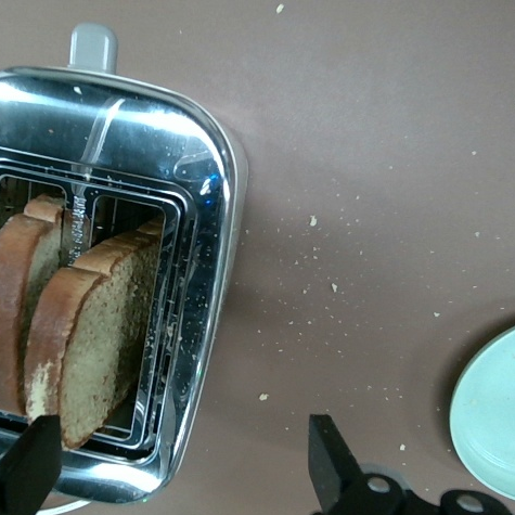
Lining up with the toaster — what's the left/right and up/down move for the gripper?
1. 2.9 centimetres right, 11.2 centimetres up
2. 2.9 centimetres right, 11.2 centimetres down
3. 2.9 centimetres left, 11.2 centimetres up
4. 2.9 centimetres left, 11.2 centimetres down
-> 3
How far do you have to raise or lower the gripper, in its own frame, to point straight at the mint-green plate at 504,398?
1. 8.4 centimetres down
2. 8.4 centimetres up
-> 1
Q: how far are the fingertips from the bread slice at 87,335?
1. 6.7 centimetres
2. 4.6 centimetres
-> 1
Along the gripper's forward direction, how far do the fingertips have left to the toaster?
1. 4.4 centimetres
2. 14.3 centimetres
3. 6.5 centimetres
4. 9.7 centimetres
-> 1
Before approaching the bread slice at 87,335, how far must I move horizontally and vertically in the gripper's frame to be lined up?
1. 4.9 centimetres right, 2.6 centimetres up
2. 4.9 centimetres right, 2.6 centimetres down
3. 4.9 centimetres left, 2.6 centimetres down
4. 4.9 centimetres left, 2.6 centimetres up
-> 4
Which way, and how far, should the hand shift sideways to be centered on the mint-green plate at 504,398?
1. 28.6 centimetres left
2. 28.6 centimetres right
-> 2
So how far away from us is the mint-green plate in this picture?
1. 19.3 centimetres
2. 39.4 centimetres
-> 2
